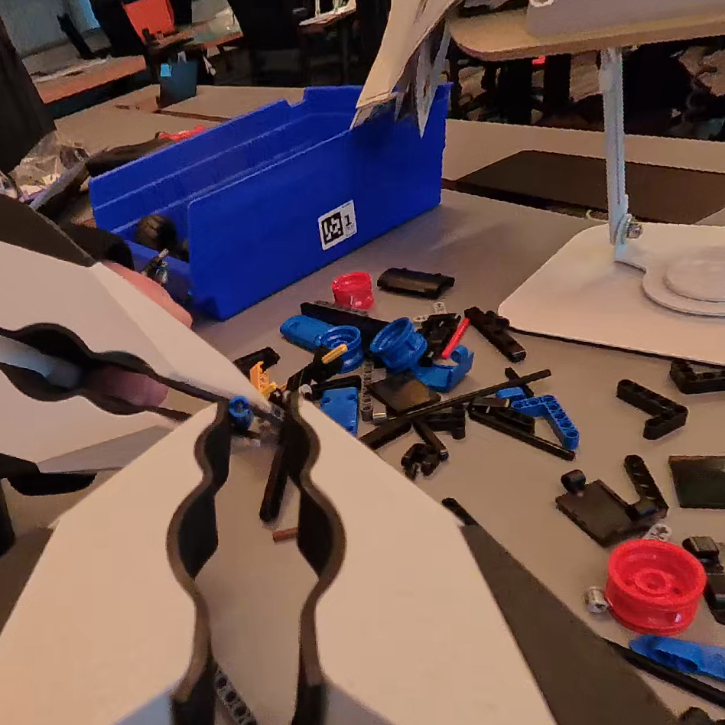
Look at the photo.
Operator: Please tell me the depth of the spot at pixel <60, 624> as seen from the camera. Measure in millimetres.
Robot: That's 68 mm.
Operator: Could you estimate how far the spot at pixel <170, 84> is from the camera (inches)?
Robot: Roughly 60.6 in from the viewpoint.
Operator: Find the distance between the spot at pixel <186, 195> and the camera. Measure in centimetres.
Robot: Roughly 67.3 cm from the viewpoint.
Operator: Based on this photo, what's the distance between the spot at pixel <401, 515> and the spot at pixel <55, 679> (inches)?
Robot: Looks like 2.2 in.
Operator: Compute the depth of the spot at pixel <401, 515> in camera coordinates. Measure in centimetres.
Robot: Depth: 9.6 cm.
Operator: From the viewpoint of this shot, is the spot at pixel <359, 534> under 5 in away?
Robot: yes
